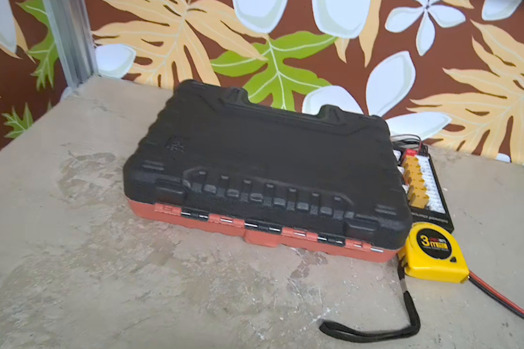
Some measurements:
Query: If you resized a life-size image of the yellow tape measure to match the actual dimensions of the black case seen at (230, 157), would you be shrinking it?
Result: No
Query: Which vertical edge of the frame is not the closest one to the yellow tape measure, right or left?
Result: Left
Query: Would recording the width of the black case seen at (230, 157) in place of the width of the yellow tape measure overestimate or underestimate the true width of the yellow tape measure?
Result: Overestimate
